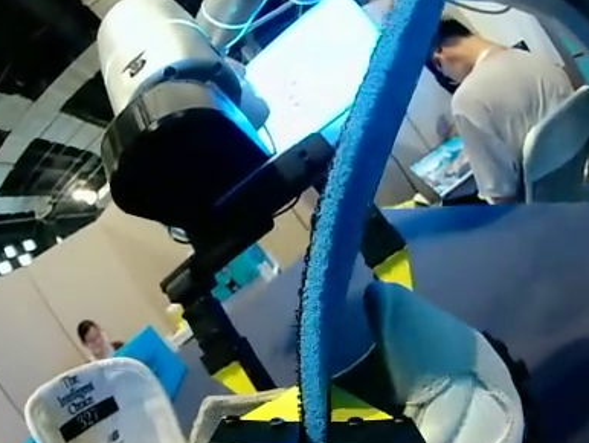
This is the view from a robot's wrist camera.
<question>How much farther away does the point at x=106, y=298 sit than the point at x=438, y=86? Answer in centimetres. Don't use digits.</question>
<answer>fifty-two centimetres</answer>
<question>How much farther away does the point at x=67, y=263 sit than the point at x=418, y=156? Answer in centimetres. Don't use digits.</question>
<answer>thirty centimetres</answer>
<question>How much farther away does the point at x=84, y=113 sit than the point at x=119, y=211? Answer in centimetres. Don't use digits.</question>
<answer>two hundred twenty-three centimetres</answer>
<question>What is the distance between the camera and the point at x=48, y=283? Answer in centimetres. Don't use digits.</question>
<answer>one hundred ninety-eight centimetres</answer>
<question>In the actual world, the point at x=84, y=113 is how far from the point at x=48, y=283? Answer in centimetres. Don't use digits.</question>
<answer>four hundred nineteen centimetres</answer>
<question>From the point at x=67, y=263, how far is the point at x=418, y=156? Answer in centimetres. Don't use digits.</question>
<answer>two hundred seventy-six centimetres</answer>
